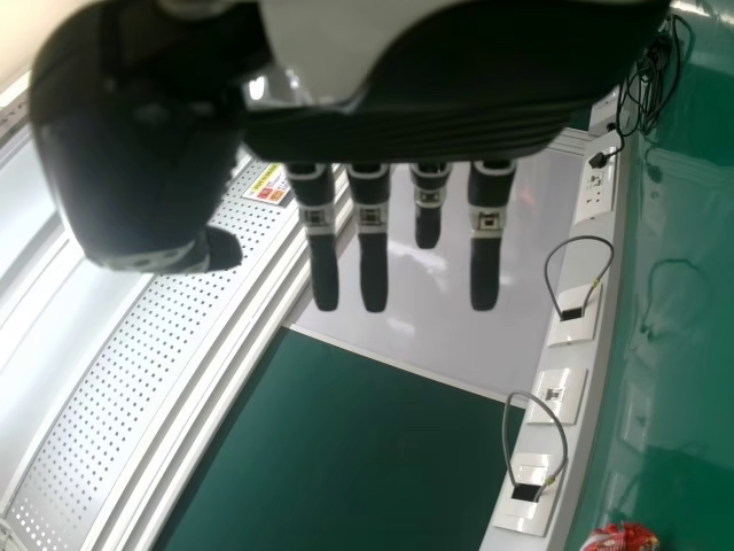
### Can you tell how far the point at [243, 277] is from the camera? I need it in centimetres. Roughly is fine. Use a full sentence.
The point at [243, 277] is at a depth of 84 centimetres.

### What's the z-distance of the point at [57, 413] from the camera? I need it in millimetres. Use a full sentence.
The distance from the camera to the point at [57, 413] is 700 millimetres.

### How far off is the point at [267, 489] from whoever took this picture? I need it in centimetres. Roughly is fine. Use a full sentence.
Relative to the camera, the point at [267, 489] sits at a depth of 60 centimetres.

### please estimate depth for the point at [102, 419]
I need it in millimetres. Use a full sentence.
The point at [102, 419] has a depth from the camera of 689 millimetres.

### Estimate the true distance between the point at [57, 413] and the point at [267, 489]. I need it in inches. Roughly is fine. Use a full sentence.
A string stretched from the point at [57, 413] to the point at [267, 489] would measure 20 inches.

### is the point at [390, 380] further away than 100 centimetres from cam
No

